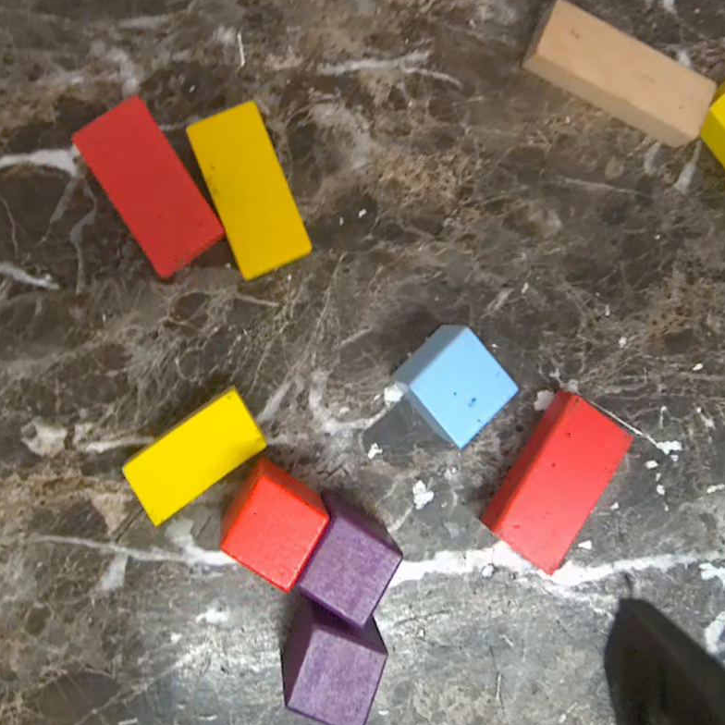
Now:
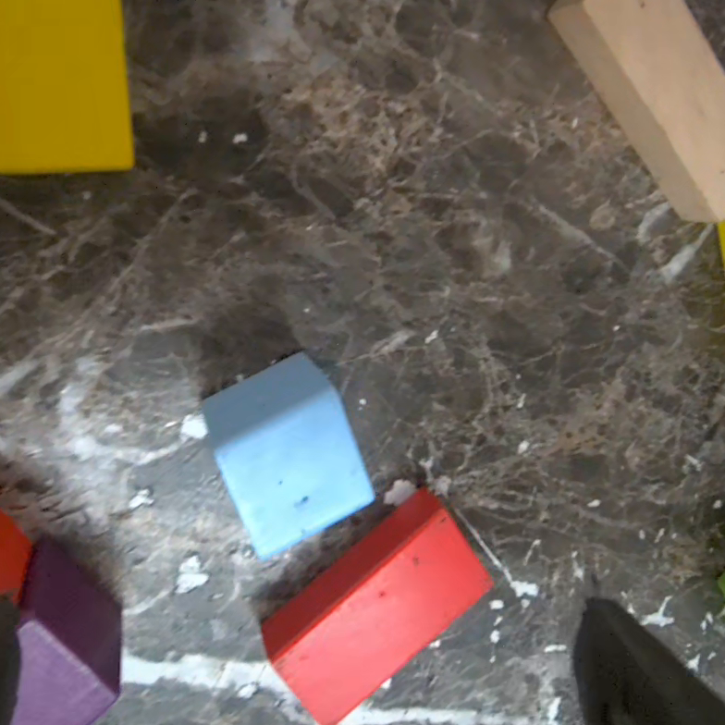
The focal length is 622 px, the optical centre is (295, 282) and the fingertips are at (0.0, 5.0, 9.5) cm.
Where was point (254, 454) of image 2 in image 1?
[434, 378]
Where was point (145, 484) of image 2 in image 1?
[373, 440]
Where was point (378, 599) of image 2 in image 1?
[551, 470]
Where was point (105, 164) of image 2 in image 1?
[297, 254]
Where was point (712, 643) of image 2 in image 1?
out of view
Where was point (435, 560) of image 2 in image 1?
[582, 431]
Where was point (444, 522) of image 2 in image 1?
[581, 405]
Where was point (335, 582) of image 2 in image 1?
[518, 469]
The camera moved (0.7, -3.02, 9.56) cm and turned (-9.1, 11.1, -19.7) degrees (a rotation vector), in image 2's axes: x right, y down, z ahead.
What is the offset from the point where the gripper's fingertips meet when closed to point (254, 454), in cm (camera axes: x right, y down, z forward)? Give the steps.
Match in image 1: (434, 378)
Lens distortion: small
Without the rotation = (434, 378) rotated by (9.1, -11.1, 19.7) degrees = (290, 299)
Disparity in y = 299 − 454 = -155 px
Pixels from centre = 299 − 282 = 17 px
Depth = (focal length × move down − pixels from centre × move ahead) / disparity = (622 × (-3.02) − 17 × 9.56) / (-155) = (-1878.44 − 162.52) / (-155) = -2040.96 / (-155) = 13.2 cm
Right of the camera ≈ -0.9 cm
Down from the camera ≈ 3.4 cm
Offset = (right, down, depth) − fingertips = (-0.9, 3.4, 13.2) − (0.0, 5.0, 9.5) = (-0.9, -1.6, 3.7) cm
Would closing now pinch that exact spot? no
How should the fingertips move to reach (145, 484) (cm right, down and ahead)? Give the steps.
Match in image 1: (373, 440)
Lens distortion: small
Without the rotation = (373, 440) rotated by (9.1, -11.1, 19.7) degrees = (214, 336)
Disparity in y = 336 − 484 = -148 px
Pixels from centre = 336 − 282 = 54 px
Depth = (focal length × move down − pixels from centre × move ahead) / disparity = (622 × (-3.02) − 54 × 9.56) / (-148) = (-1878.44 − 516.24) / (-148) = -2394.68 / (-148) = 16.2 cm
Right of the camera ≈ -3.9 cm
Down from the camera ≈ 4.9 cm
Offset = (right, down, depth) − fingertips = (-3.9, 4.9, 16.2) − (0.0, 5.0, 9.5) = (-3.9, -0.1, 6.7) cm
Would closing now pinch that exact spot? no
